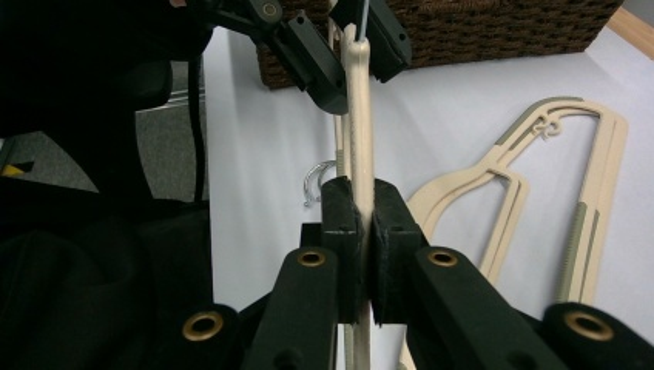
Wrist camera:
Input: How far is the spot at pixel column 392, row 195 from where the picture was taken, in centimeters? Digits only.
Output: 9.6
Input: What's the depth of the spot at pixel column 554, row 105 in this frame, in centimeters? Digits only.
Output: 32.5
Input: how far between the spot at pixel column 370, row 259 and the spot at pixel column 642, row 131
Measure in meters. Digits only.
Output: 0.368
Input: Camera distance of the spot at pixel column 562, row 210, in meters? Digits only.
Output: 0.262
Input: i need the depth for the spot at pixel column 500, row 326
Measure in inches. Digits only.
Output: 2.1
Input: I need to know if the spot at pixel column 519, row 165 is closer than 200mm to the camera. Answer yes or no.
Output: no
